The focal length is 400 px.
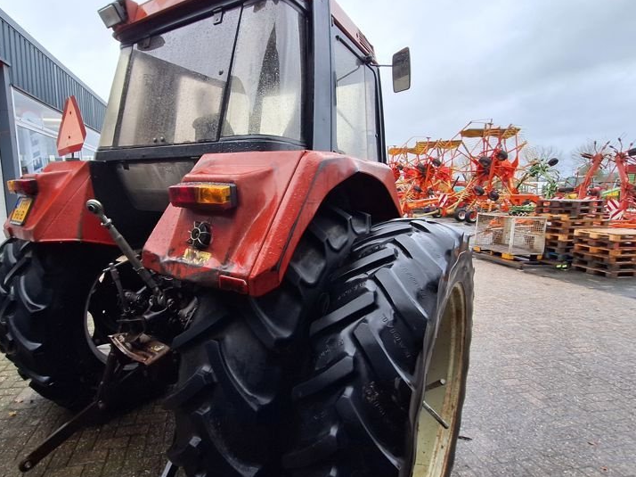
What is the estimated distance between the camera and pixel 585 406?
3.05 metres

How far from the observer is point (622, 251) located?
759cm

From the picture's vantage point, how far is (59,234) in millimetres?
1753

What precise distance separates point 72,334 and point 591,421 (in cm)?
324

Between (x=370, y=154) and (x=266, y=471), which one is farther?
(x=370, y=154)

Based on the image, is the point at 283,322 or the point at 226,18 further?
the point at 226,18

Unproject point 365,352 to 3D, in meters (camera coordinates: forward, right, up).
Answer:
(1.09, 0.12, -0.30)

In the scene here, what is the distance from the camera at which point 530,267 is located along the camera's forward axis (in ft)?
27.9

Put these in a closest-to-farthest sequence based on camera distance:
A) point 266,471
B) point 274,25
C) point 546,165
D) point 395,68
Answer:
point 266,471
point 274,25
point 395,68
point 546,165

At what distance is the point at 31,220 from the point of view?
1739 millimetres

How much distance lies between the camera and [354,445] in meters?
1.04

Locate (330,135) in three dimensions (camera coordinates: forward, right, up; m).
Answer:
(1.79, 0.04, 0.46)

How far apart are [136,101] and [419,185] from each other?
1729 centimetres

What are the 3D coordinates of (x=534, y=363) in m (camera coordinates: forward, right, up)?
(3.76, 1.83, -1.08)

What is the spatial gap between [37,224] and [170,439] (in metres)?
1.38

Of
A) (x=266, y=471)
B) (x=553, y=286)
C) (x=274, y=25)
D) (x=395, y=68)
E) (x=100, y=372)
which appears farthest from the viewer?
(x=553, y=286)

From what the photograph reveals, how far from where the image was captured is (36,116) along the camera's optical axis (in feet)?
22.6

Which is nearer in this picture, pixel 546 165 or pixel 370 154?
pixel 370 154

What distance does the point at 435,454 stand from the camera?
188cm

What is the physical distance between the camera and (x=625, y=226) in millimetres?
8852

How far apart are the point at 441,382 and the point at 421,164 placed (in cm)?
1708

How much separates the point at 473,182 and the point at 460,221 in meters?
2.11

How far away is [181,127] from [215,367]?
115 centimetres
